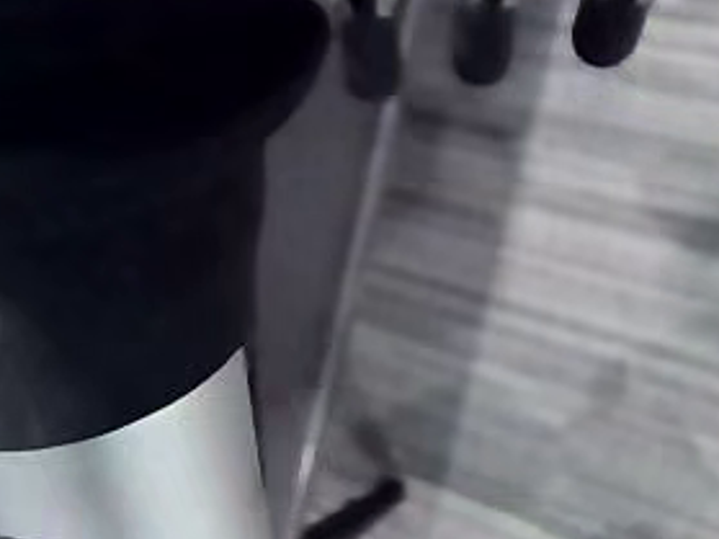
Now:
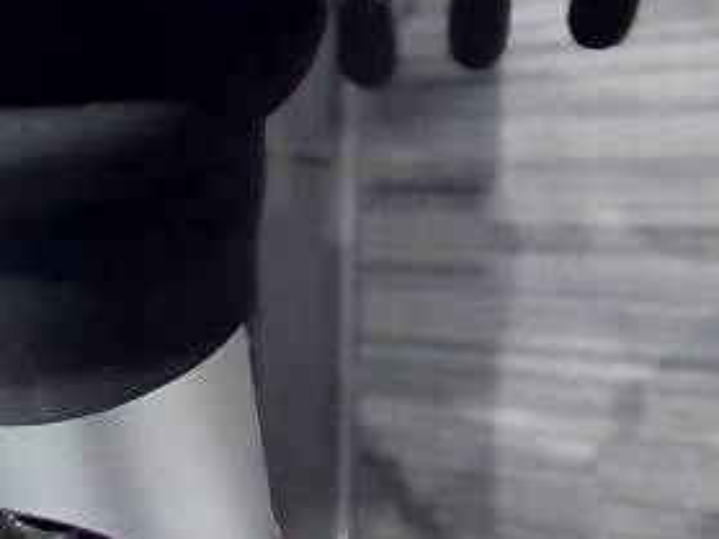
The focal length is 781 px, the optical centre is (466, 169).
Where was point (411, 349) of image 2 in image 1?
[400, 281]
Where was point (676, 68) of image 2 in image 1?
out of view
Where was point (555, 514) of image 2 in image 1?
[509, 473]
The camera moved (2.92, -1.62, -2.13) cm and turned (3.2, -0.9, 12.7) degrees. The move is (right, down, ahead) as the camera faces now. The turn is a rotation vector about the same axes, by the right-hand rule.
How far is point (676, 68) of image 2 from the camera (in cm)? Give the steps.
Same point in image 1: out of view, so can't triangulate
Estimated depth ≈ 58.6 cm
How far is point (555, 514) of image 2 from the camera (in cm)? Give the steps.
Same point in image 1: (509, 473)
Lens distortion: small
With the camera's turn undone = (509, 473) rotated by (-3.2, 0.9, -12.7) degrees = (595, 506)
Shift in x = 595 - 555 = 40 px
Pixels from centre = 595 - 466 = 129 px
Depth = (focal length · move right - pixels from centre · move ahead) / shift = (781 · 2.92 - 129 · (-2.13)) / 40 = (2280.52 - (-274.77)) / 40 = 2555.29 / 40 = 63.9 cm
